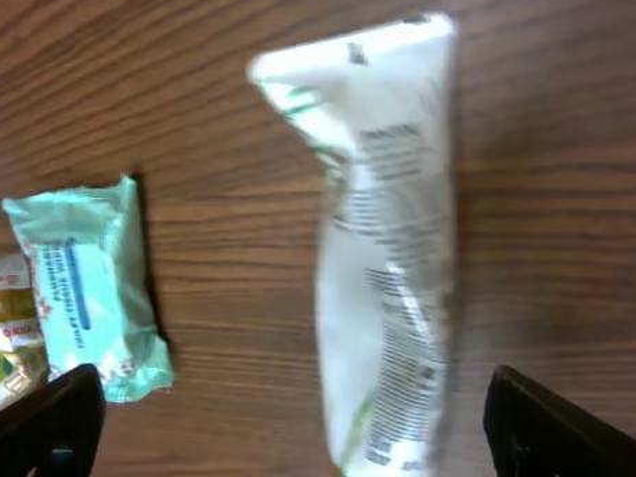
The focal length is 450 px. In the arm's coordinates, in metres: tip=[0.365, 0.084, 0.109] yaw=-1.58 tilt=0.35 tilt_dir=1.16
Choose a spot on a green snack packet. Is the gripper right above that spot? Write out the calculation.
Green snack packet: pixel (76, 223)
Going straight down, the gripper lands at: (360, 265)
Gap right in the image ≈ -0.150 m
Gap up in the image ≈ -0.004 m
Image right, in the arm's axes = (cos(yaw), sin(yaw)) = (cos(-1.58), sin(-1.58)) = (-0.009, -1.000)
Image up, in the arm's axes = (-sin(yaw), cos(yaw)) = (1.000, -0.009)
Move = gap right × image right + gap up × image up = -0.150 × (-0.009, -1.000) + (-0.004) × (1.000, -0.009) = (-0.003, 0.150) m
Goal = tip + move = (0.365, 0.084) + (-0.003, 0.150) = (0.362, 0.234) m
Length of the move = √((-0.003)² + 0.150²) = 0.150 m
Lined up (within 0.02 m)? 0.150 ≥ 0.02, so no
